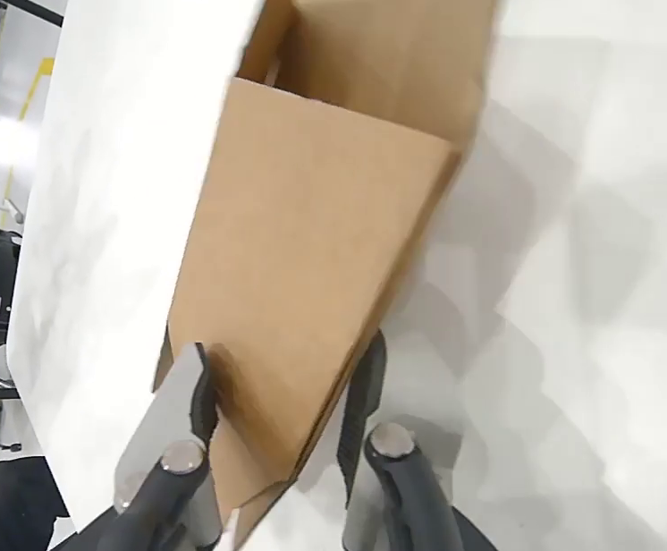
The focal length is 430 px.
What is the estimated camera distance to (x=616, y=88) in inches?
4.90

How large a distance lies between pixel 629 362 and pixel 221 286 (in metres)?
0.114

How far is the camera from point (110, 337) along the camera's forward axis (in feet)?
0.991

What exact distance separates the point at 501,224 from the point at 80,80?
16.95 inches

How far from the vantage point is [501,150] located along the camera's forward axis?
142 mm

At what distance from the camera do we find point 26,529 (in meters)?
0.706

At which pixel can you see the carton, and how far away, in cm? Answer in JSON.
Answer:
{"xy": [316, 240], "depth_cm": 11.1}

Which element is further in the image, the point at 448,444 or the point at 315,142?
the point at 448,444

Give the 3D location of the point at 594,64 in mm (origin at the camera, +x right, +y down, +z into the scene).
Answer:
(71, -57, 129)

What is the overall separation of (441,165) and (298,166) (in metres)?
0.040

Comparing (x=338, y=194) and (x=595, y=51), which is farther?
(x=595, y=51)

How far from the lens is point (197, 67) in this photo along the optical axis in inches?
10.60

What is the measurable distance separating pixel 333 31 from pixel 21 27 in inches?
150.90

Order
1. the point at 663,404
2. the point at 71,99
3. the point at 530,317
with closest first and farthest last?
1. the point at 663,404
2. the point at 530,317
3. the point at 71,99

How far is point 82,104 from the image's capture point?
39.3 cm

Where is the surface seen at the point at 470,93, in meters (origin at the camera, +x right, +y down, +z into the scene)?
(0.042, -0.057, 0.148)

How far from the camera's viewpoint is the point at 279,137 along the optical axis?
0.121m

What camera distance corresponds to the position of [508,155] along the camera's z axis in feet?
0.461
